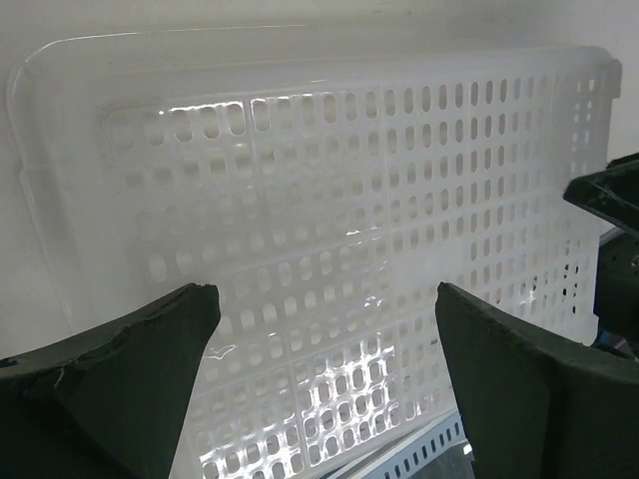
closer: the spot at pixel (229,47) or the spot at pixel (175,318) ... the spot at pixel (175,318)
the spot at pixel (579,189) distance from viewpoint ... 21.5 centimetres
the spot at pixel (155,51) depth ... 20.7 centimetres
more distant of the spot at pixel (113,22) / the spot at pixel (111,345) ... the spot at pixel (113,22)
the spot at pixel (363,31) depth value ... 25.2 centimetres
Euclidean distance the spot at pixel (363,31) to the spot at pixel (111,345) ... 24.3 centimetres
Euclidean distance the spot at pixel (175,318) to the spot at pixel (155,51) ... 16.0 centimetres
